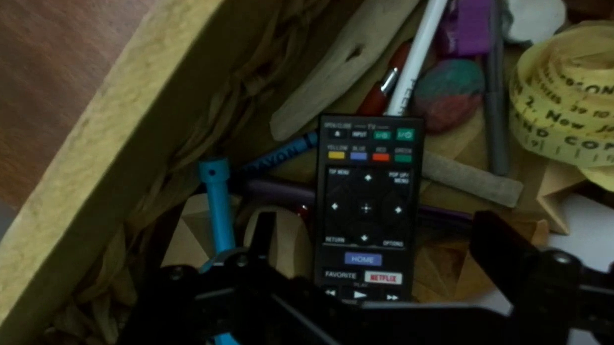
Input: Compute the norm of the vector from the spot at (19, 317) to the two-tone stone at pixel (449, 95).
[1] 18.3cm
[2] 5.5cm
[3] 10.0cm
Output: 1
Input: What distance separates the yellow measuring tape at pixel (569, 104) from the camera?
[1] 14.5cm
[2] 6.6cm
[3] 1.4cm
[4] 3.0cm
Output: 1
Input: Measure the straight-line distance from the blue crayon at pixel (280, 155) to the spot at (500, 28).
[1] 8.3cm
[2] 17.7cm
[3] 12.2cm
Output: 3
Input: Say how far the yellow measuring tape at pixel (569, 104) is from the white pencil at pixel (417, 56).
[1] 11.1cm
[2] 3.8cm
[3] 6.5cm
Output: 3
